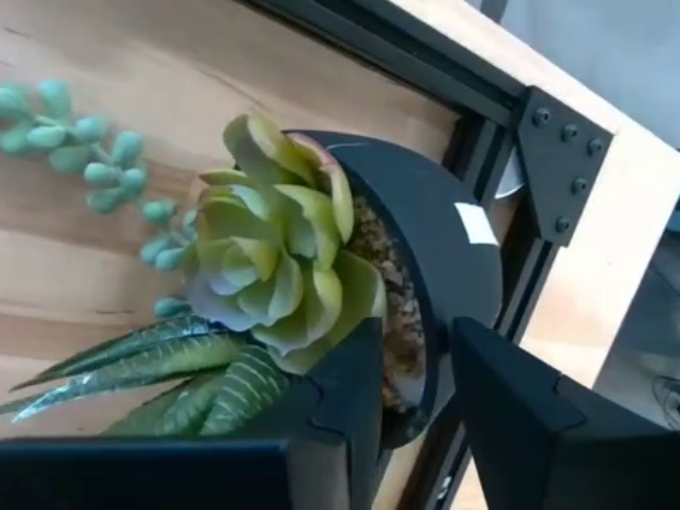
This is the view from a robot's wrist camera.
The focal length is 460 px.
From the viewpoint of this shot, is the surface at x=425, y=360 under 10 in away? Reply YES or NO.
YES
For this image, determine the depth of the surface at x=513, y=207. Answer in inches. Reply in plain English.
Looking through the camera, the surface at x=513, y=207 is about 9.1 in away.
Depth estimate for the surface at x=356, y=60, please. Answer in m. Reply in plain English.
In this image, the depth of the surface at x=356, y=60 is roughly 0.183 m.
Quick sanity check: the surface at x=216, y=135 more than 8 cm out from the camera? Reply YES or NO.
YES
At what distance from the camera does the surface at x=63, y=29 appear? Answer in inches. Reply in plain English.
The distance from the camera to the surface at x=63, y=29 is 5.8 in.
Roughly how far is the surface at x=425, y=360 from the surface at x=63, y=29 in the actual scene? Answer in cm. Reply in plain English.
The surface at x=63, y=29 lies at a distance from the surface at x=425, y=360 of about 14.8 cm.
